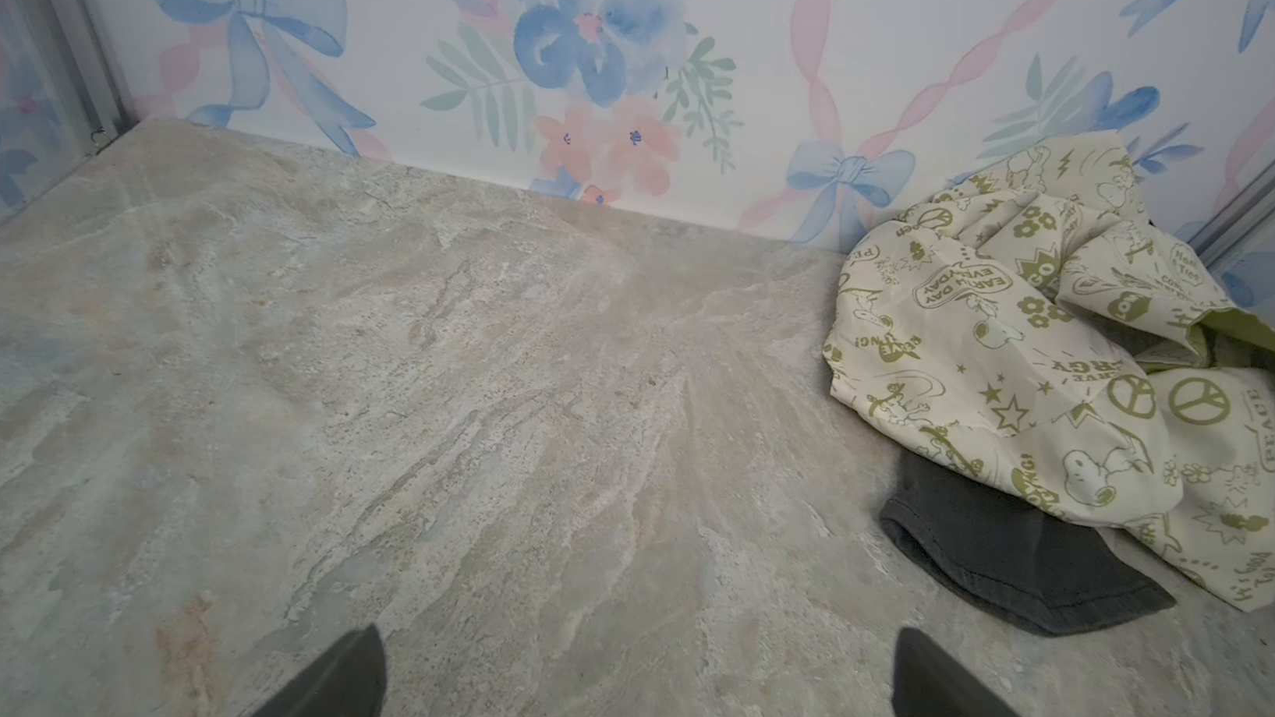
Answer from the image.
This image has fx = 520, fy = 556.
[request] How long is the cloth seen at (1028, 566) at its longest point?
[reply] 17.7 centimetres
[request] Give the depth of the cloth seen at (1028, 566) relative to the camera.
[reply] 32.5 centimetres
